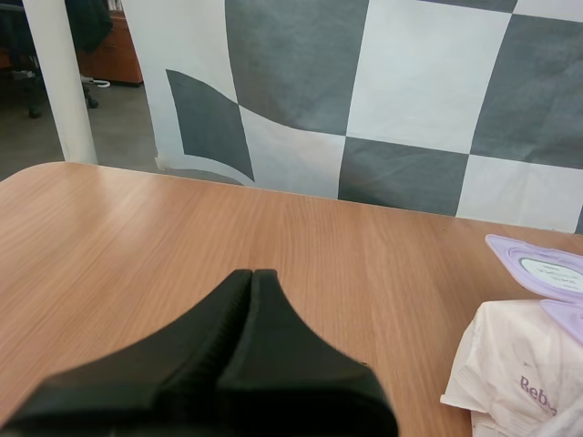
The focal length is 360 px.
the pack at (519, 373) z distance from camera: 19.5 cm.
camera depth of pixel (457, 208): 45.0 cm.
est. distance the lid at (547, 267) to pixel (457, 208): 19.4 cm.
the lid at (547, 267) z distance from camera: 26.2 cm.
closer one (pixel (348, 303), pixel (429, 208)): Pixel (348, 303).
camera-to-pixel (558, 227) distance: 45.0 cm.
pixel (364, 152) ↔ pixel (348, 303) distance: 20.9 cm.
